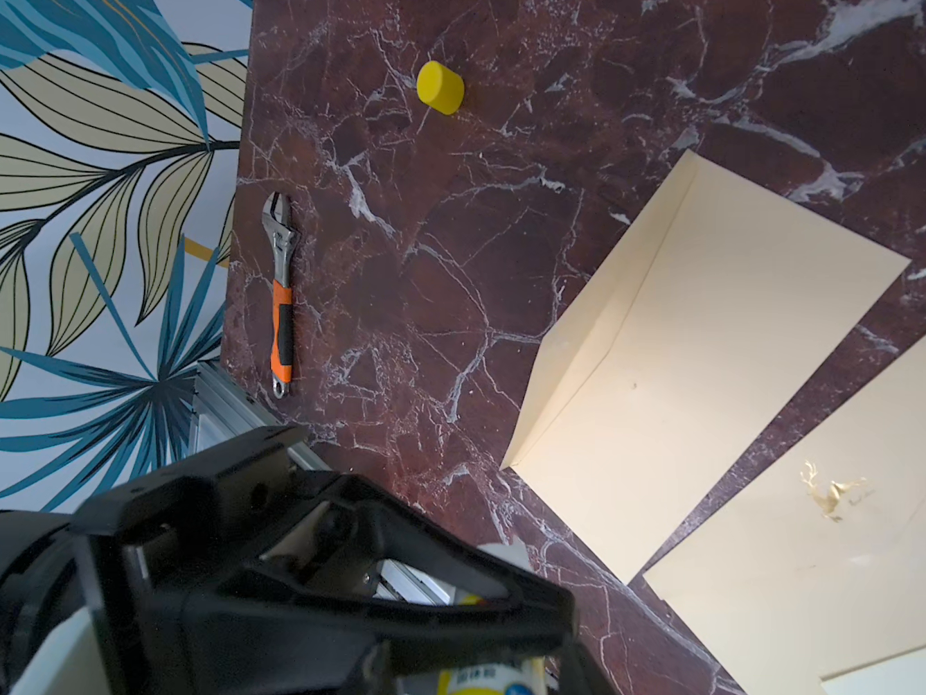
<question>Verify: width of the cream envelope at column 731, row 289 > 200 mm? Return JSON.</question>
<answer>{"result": false}</answer>
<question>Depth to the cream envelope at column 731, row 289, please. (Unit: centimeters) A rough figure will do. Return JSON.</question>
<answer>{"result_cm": 25}</answer>
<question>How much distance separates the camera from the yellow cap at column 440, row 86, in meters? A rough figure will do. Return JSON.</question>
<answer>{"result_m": 0.33}</answer>
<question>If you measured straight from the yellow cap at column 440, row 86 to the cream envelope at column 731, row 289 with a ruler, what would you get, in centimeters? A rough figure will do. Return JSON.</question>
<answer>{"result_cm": 23}</answer>
